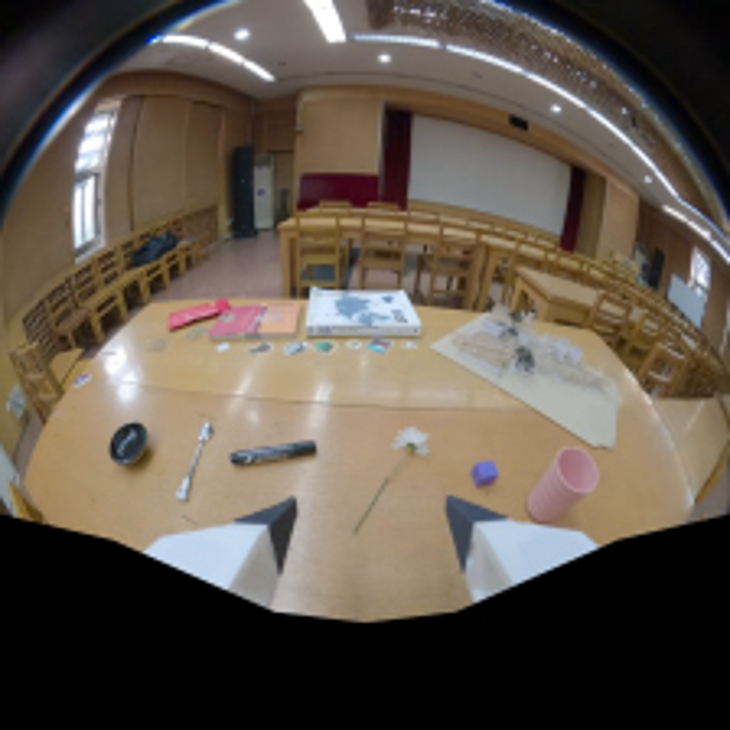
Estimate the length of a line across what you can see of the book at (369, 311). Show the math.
Physical size ≈ 28.7 cm
Edge pixels: (307, 311), (415, 311)
Size in pixels = 415 - 307 = 108 px
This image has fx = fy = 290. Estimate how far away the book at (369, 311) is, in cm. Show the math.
Depth = focal length * physical size / size in pixels = 290 * 28.7 / 108 = 77.1 cm
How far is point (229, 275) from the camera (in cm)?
315.0
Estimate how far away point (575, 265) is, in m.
2.146
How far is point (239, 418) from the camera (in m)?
0.460
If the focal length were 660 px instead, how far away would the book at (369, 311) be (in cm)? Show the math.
Depth = focal length * physical size / size in pixels = 660 * 28.7 / 108 = 175.4 cm
